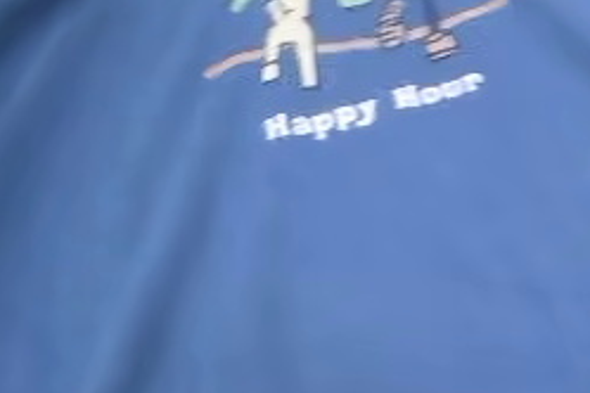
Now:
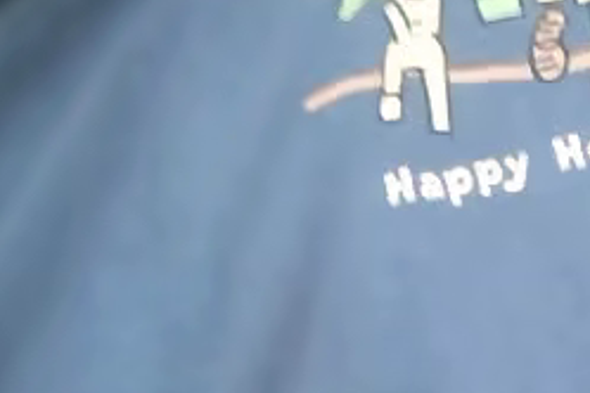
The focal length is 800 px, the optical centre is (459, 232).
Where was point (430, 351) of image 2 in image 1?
[298, 234]
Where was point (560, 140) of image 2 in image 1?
[399, 89]
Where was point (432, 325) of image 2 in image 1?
[300, 216]
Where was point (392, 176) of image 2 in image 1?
[271, 120]
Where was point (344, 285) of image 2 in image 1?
[235, 194]
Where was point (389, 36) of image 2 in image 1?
[270, 21]
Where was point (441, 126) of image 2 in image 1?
[310, 83]
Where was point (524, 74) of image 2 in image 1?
[372, 44]
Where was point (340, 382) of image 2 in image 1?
[230, 259]
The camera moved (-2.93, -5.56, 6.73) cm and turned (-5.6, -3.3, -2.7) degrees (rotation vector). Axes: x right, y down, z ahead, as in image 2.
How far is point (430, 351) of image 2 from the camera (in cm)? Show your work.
In image 1: (298, 234)
Lens distortion: small
Corrected for the turn = (298, 234) rotated by (5.6, 3.3, 2.7) degrees = (347, 149)
Shift in y = 149 - 351 = -202 px
Pixels from centre = 149 - 232 = -83 px
Depth = (focal length × move down - pixels from centre × move ahead) / shift = (800 × (-5.56) - (-83) × 6.73) / (-202) = (-4448 - (-558.59)) / (-202) = -3889.41 / (-202) = 19.3 cm
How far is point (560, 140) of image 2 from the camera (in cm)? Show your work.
In image 1: (399, 89)
Lens distortion: small
Corrected for the turn = (399, 89) rotated by (5.6, 3.3, 2.7) degrees = (453, 5)
Shift in y = 5 - 140 = -135 px
Pixels from centre = 5 - 232 = -227 px
Depth = (focal length × move down - pixels from centre × move ahead) / shift = (800 × (-5.56) - (-227) × 6.73) / (-135) = (-4448 - (-1527.71)) / (-135) = -2920.29 / (-135) = 21.6 cm
